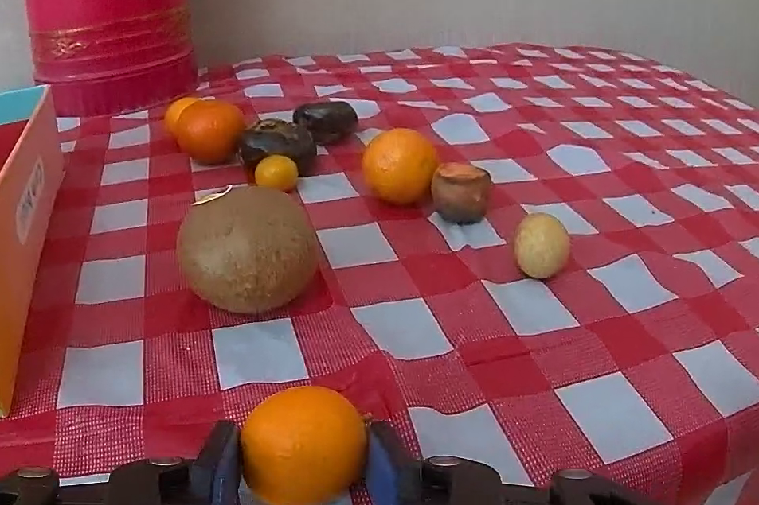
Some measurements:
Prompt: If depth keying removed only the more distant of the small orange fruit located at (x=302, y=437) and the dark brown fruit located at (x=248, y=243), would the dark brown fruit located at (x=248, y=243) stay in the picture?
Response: no

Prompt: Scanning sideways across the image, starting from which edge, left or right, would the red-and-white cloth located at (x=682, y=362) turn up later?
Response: left

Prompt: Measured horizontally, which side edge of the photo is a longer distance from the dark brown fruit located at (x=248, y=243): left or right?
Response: right

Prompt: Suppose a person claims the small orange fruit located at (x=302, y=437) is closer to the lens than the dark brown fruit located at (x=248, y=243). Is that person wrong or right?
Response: right

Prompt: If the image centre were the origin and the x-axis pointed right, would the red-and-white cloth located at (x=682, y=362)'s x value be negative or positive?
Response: positive

